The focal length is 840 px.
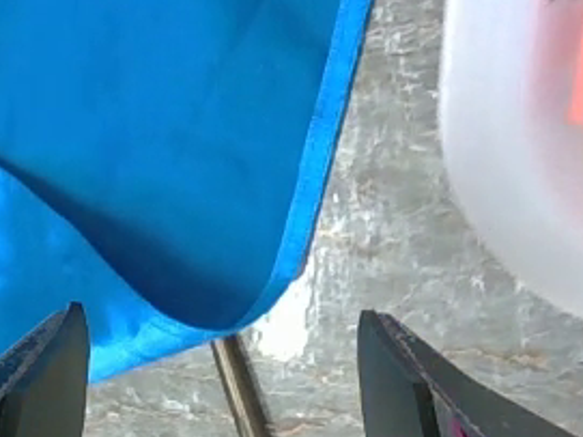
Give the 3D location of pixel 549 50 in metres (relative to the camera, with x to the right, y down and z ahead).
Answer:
(0.043, -0.028, 0.142)

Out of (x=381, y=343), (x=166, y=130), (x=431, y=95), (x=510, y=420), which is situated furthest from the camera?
(x=166, y=130)

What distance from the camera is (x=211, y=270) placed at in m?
0.286

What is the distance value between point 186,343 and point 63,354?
0.502 feet

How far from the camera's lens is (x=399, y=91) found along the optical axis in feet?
0.816

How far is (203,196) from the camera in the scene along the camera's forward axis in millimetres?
279

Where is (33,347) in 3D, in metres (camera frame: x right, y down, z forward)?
(-0.038, 0.019, 0.123)

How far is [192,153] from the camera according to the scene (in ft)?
0.907

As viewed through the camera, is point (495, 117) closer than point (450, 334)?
Yes

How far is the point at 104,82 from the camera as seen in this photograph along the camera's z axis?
0.280m

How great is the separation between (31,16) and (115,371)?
0.127 m

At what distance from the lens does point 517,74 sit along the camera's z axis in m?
0.139

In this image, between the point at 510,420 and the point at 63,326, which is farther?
the point at 63,326

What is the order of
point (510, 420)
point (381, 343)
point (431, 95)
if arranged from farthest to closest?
point (431, 95) > point (381, 343) > point (510, 420)

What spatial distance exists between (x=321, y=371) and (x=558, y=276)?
5.97 inches

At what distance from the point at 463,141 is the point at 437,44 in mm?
107

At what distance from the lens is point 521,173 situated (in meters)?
0.142

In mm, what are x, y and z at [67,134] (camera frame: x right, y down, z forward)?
(-79, -30, 291)

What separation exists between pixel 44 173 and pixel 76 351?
177mm

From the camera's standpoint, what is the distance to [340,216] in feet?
0.872

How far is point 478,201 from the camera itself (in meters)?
0.143

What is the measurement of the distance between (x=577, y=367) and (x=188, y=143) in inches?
5.45

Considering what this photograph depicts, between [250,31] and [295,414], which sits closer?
[250,31]
